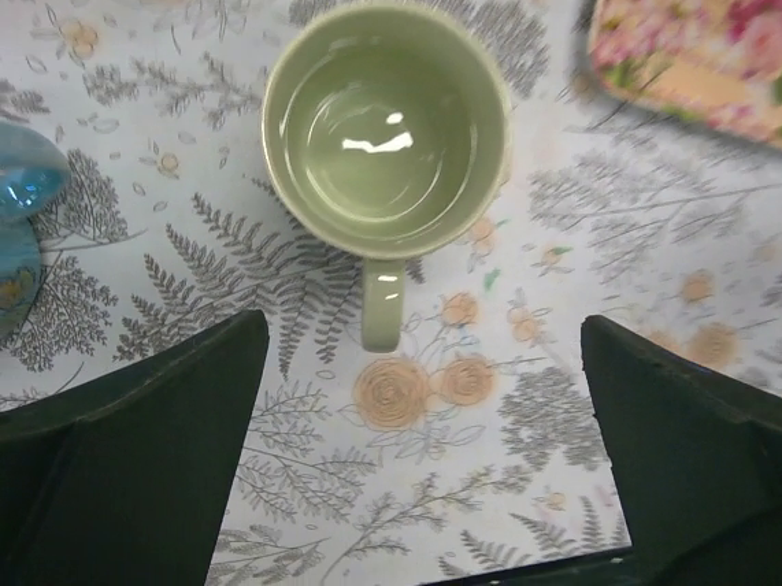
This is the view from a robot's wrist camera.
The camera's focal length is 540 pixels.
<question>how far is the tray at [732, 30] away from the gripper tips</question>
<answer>Something like 26.1cm.</answer>
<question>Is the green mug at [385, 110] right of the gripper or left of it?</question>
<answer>Left, no doubt.</answer>
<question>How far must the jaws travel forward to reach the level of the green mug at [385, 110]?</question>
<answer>About 10.3cm, forward only.</answer>
